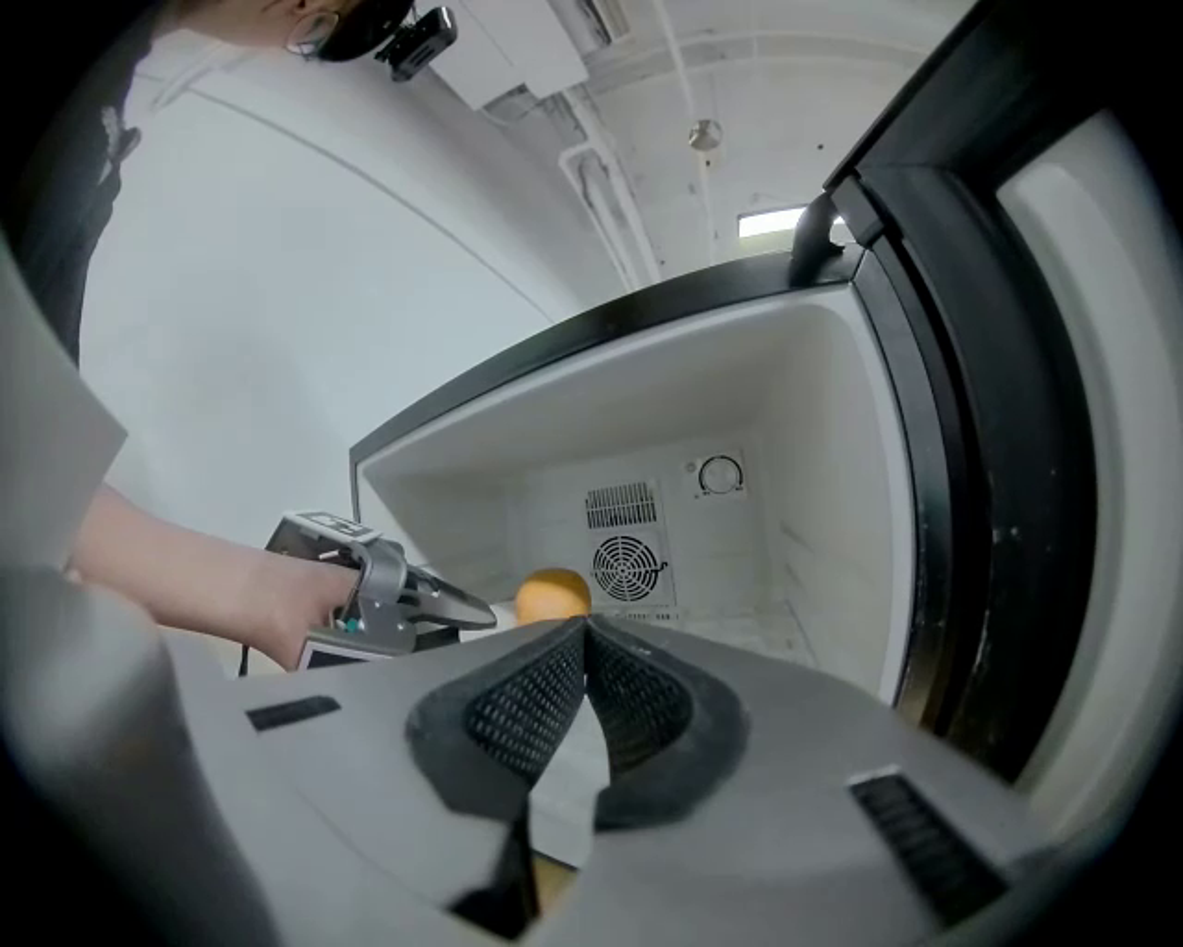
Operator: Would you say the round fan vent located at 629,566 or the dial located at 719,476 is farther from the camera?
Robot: The round fan vent.
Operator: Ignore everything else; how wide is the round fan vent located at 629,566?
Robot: 8.0 centimeters.
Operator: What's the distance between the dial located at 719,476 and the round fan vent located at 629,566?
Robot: 14.3 centimeters.
